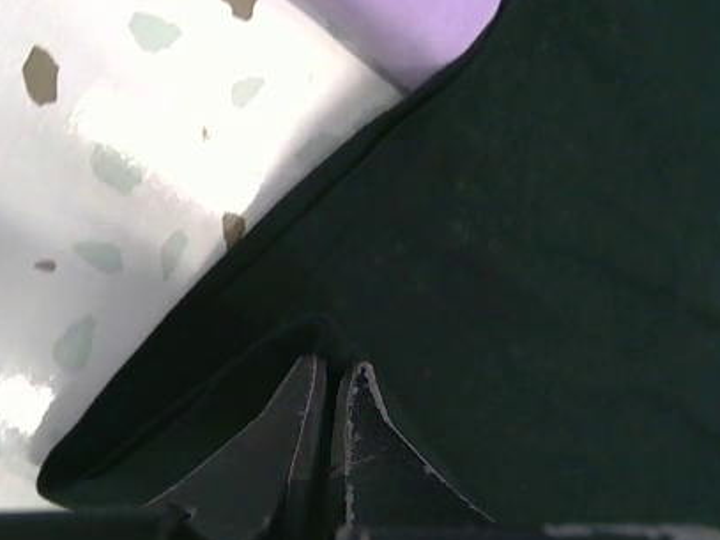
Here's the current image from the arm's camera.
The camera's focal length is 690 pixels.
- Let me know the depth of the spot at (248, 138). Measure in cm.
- The distance from the camera to the spot at (248, 138) is 20.3 centimeters.
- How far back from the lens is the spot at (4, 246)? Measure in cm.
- The estimated depth of the spot at (4, 246) from the camera is 17.8 centimeters.
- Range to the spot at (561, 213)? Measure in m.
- Looking through the camera, the spot at (561, 213) is about 0.268 meters away.
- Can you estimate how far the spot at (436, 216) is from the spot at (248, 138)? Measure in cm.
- The distance from the spot at (248, 138) to the spot at (436, 216) is 7.2 centimeters.
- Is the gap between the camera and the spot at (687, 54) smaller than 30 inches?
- Yes.
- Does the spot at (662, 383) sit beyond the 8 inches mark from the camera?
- Yes.
